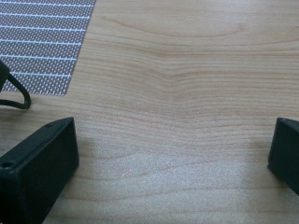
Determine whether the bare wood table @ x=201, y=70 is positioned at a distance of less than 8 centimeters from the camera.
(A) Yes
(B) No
(B) No
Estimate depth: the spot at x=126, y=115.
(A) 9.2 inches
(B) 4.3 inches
(B) 4.3 inches
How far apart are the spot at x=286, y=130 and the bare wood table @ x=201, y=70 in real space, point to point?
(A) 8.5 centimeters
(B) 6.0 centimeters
(B) 6.0 centimeters
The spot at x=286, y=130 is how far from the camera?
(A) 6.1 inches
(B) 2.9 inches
(B) 2.9 inches
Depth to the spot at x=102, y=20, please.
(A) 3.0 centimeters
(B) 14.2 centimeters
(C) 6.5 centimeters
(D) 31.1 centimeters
(B) 14.2 centimeters
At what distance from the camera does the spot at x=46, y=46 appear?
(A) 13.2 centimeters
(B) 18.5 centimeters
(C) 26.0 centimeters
(A) 13.2 centimeters
